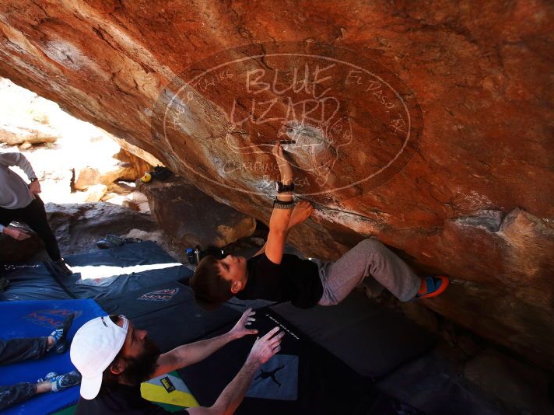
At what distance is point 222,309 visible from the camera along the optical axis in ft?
12.0

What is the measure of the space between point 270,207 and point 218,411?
1892 mm

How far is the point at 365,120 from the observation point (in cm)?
163

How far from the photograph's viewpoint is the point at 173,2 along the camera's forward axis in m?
1.41

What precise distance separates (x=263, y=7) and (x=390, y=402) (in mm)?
2604

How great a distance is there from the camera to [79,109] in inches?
177

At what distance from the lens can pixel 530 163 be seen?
132 cm

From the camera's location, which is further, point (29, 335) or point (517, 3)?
point (29, 335)

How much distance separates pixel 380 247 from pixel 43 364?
2732 mm

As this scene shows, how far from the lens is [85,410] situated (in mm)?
1697

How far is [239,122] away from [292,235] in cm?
205

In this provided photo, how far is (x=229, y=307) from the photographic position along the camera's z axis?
147 inches

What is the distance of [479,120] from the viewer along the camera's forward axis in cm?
128

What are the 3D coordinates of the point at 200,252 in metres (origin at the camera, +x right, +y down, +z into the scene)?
(-1.08, 0.64, 5.11)

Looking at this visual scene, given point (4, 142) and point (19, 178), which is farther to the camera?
point (4, 142)

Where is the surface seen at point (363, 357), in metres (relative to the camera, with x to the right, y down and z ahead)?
(0.74, 1.28, 3.05)

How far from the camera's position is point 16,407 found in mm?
2434

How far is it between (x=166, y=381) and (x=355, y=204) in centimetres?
194

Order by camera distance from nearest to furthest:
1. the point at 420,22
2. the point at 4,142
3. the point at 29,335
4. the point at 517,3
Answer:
the point at 517,3 → the point at 420,22 → the point at 29,335 → the point at 4,142

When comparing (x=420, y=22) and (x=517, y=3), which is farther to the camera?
(x=420, y=22)

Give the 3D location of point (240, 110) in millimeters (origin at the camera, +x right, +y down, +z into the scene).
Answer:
(-203, -535, 1990)

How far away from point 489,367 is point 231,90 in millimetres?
2970

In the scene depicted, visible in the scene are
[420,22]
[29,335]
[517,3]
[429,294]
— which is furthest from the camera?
[29,335]
